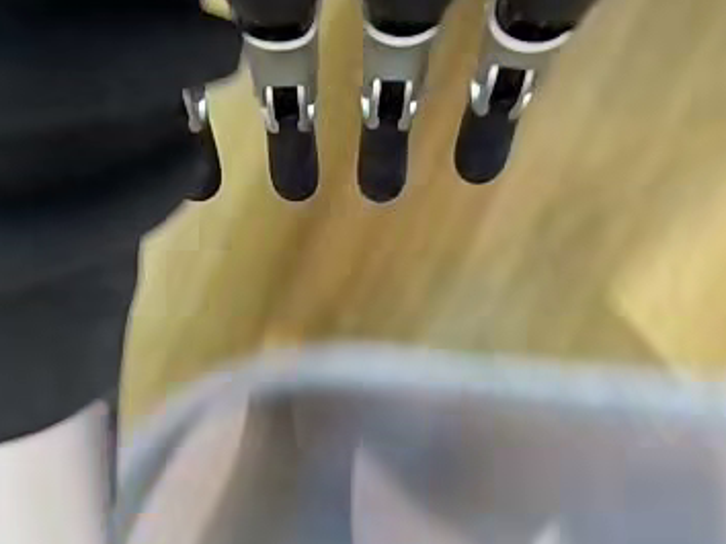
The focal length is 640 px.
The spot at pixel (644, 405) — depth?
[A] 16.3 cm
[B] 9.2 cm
A
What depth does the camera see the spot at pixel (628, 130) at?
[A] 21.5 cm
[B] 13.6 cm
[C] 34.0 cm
A
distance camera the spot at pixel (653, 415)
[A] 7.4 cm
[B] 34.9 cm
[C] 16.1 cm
C
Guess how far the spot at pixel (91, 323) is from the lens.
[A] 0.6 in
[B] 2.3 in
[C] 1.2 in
B
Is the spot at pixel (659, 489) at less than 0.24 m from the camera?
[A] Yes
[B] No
A
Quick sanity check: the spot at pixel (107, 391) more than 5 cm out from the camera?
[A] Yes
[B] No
A
